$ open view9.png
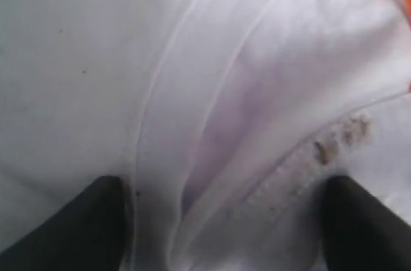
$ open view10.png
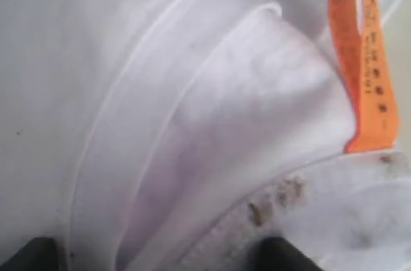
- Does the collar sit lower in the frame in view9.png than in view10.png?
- no
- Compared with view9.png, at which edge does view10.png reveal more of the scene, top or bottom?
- top
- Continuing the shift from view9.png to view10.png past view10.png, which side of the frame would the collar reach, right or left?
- left
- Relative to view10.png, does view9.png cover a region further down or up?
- down
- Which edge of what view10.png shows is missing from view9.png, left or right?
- right
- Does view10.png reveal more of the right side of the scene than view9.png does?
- yes
